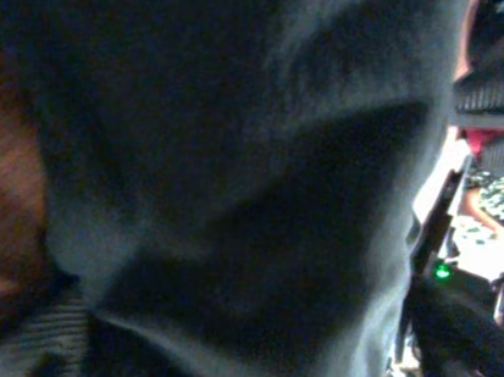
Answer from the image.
1. Does the hand's line of travel pass the black garment located at (x=236, y=61) at a distance of 20 millimetres or less? (yes/no)
No.
